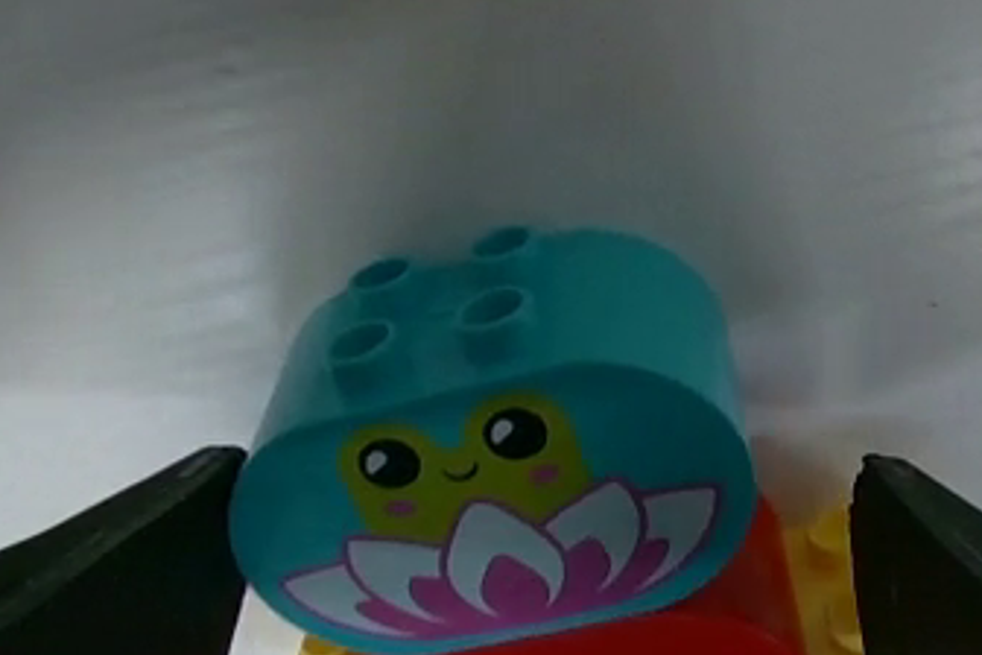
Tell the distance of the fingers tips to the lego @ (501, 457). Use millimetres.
22
